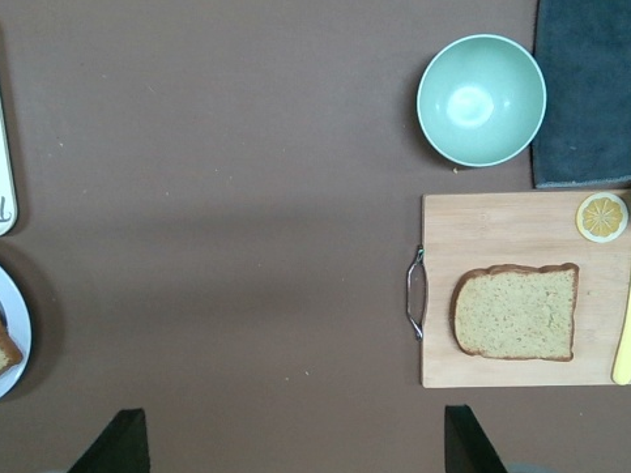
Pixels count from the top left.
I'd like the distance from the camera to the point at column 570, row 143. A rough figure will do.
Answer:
roughly 562 mm
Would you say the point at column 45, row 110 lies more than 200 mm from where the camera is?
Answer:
yes
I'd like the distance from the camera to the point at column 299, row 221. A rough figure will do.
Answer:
roughly 597 mm
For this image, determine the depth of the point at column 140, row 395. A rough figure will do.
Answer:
roughly 648 mm
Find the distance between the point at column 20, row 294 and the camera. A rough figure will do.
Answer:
roughly 597 mm
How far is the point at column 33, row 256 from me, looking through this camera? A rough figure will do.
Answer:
roughly 621 mm
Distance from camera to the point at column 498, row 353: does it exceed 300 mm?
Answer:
yes
